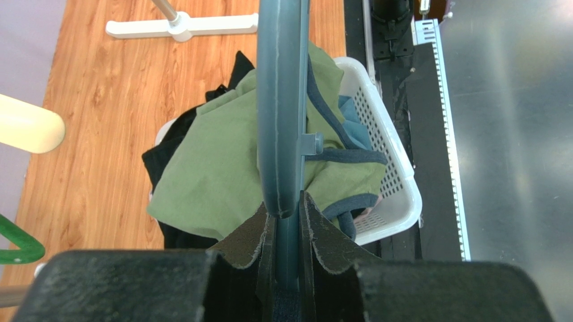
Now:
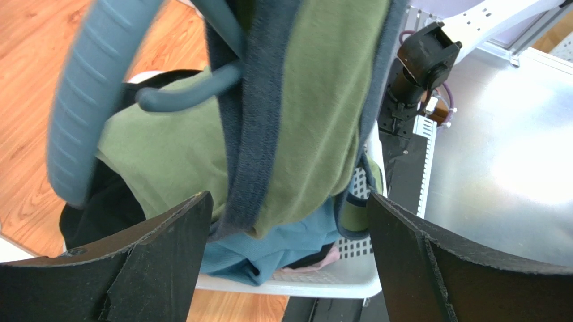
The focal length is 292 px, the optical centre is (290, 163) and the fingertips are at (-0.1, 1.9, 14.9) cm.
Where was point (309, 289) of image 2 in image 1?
[371, 235]
